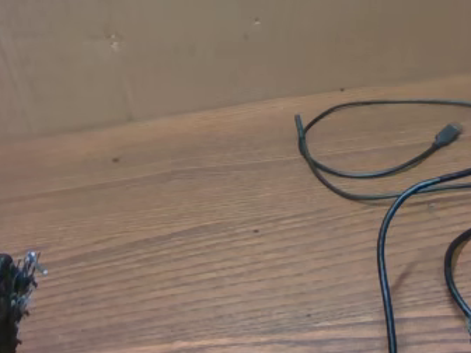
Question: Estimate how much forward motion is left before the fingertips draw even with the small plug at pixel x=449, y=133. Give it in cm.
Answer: around 34.7 centimeters

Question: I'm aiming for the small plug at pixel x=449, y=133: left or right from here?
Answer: right

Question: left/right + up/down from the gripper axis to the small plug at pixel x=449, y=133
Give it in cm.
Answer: 19.6 centimeters right, 14.3 centimeters down

